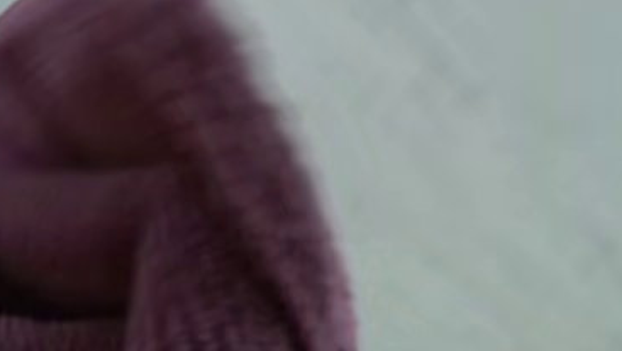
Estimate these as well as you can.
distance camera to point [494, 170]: 7.9 inches
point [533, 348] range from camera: 9.8 inches
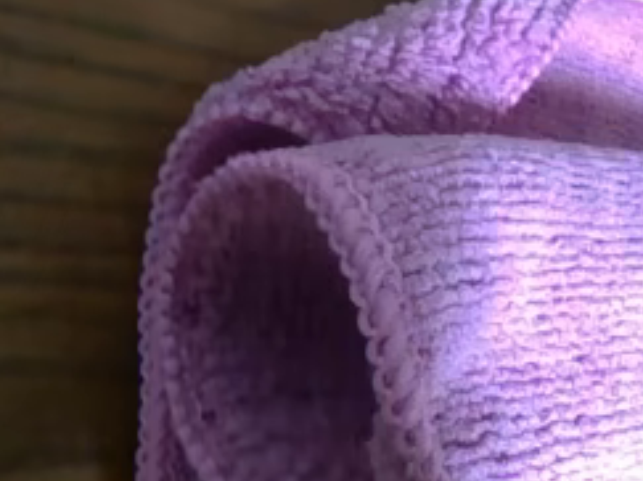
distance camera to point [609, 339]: 5.2 inches
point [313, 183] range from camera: 3.9 inches
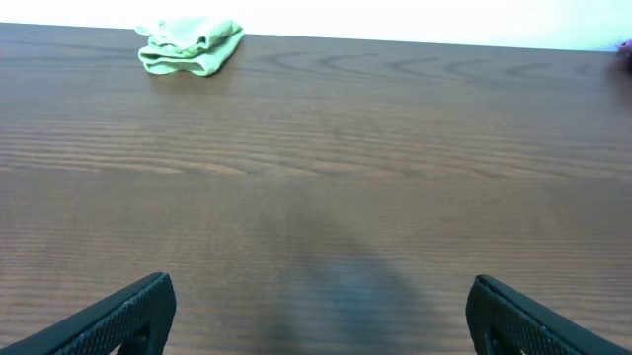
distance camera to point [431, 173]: 13.3 inches
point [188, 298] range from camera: 9.0 inches
